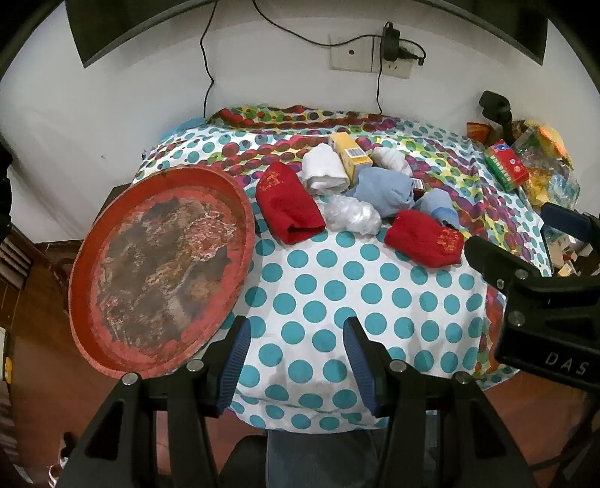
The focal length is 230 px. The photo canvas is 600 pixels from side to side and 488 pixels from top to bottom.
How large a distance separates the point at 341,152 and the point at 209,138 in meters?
0.26

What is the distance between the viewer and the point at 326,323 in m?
0.22

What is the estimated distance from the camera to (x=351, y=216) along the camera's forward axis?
25.2 centimetres

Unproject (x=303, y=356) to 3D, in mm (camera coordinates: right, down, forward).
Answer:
(7, 93, 209)

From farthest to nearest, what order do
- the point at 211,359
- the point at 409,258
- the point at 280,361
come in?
1. the point at 409,258
2. the point at 280,361
3. the point at 211,359

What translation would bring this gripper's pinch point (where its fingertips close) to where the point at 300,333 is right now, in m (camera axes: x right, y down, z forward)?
(0.004, 0.039, 0.090)

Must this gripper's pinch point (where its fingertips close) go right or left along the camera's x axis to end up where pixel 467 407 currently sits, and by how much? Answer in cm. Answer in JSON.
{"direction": "right", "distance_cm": 5.5}

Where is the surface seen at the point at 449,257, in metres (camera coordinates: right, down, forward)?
(0.167, -0.003, 0.212)

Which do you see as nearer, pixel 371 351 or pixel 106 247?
pixel 371 351

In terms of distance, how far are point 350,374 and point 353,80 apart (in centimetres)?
50.6

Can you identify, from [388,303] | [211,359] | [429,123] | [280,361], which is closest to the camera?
[211,359]

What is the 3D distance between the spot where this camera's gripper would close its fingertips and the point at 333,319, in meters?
0.10

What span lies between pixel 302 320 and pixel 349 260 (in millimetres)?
87

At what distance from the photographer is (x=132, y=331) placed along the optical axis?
227mm

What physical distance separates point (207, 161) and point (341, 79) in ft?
1.04

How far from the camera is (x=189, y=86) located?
396mm

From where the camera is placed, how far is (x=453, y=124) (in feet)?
1.26

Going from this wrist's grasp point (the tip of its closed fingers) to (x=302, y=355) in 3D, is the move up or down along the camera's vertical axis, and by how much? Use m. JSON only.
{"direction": "down", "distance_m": 0.058}

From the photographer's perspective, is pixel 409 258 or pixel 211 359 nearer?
pixel 211 359

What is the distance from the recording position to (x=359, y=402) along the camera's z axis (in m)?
0.18

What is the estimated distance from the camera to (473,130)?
0.37m

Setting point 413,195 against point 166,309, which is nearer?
point 166,309

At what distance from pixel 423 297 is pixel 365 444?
0.20 metres

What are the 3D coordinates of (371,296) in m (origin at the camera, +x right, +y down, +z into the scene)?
(0.080, 0.039, 0.234)

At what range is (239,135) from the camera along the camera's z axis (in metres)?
0.38

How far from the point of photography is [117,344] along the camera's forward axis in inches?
8.56

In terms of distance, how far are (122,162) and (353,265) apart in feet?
2.43
